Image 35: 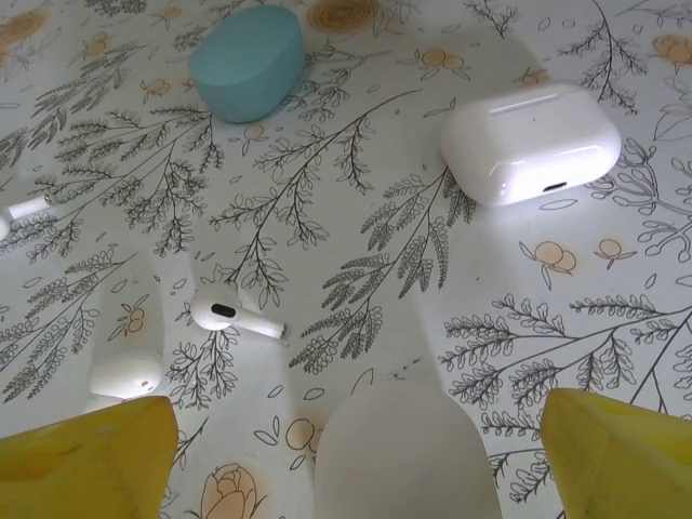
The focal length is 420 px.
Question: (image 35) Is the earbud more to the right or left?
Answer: Left.

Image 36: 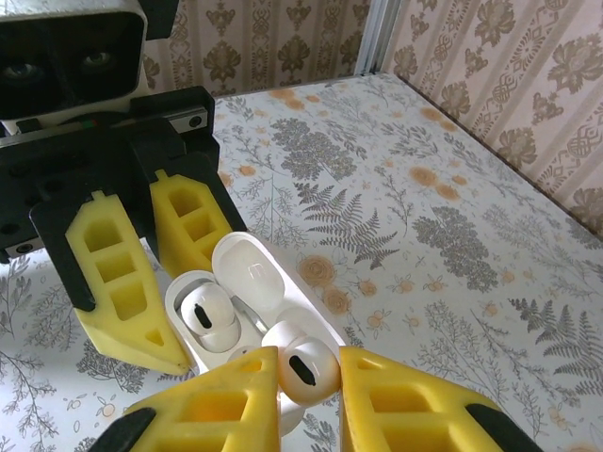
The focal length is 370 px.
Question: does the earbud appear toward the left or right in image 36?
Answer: Left.

